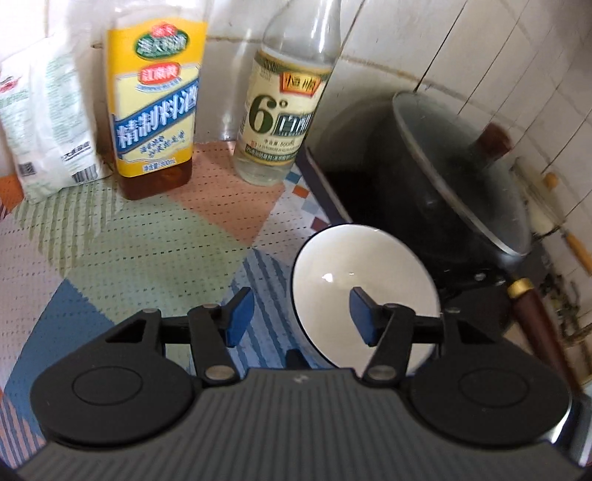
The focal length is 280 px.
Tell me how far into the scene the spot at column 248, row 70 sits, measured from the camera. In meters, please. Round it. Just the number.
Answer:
0.25
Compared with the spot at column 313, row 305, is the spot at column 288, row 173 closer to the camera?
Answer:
No
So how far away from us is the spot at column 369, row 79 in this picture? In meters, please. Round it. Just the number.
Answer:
0.31
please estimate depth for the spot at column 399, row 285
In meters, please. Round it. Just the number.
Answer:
0.21
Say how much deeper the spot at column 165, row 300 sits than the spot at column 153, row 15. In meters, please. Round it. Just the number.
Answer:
0.07
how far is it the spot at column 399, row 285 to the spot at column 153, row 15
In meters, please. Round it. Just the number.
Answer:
0.27
